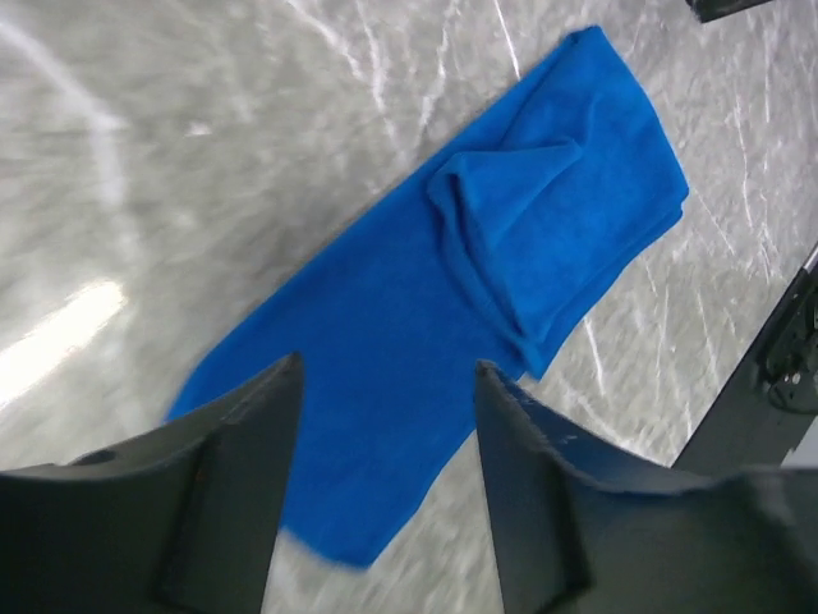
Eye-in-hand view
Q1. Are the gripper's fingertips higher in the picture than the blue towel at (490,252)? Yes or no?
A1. No

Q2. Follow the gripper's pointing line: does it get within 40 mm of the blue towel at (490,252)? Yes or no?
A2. No

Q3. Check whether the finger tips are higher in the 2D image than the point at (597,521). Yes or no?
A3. Yes

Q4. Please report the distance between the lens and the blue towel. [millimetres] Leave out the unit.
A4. 310

